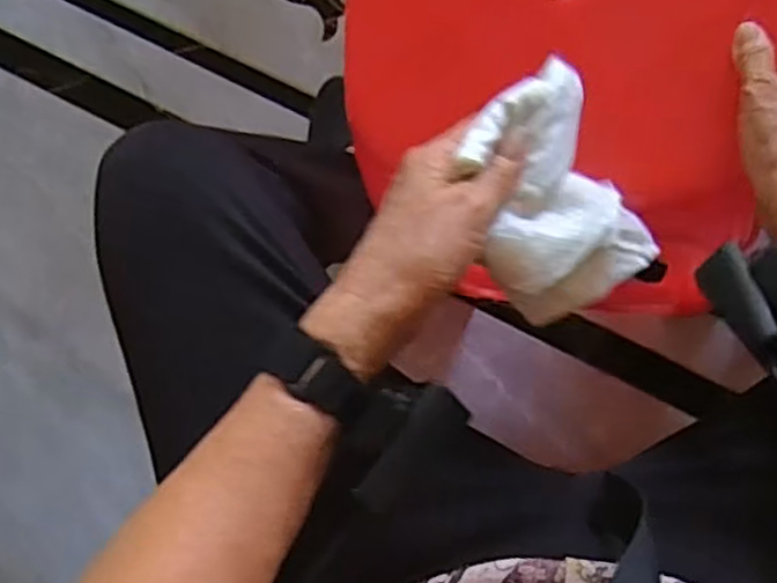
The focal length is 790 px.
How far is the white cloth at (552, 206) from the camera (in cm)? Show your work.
Opposite edges: (497, 96), (593, 304)
True size ≈ 12.9 cm
Size in the image = √((593 − 497)² + (304 − 96)²) = 229 px
Depth = focal length × true size / size in the image = 790 × 12.9 / 229 = 44.5 cm
